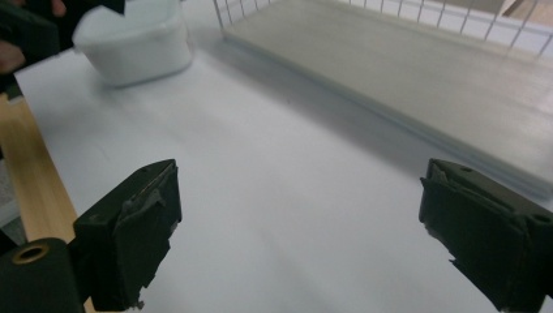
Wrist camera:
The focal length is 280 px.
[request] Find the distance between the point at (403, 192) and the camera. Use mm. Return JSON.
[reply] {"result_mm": 218}
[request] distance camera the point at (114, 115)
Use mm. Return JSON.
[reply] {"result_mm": 322}
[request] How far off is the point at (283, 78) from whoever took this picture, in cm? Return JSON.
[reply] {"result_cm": 32.7}
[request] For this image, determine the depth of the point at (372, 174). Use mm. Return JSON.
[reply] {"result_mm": 231}
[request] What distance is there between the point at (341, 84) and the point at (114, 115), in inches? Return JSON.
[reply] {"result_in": 10.0}
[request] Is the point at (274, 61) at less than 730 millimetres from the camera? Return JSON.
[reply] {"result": true}
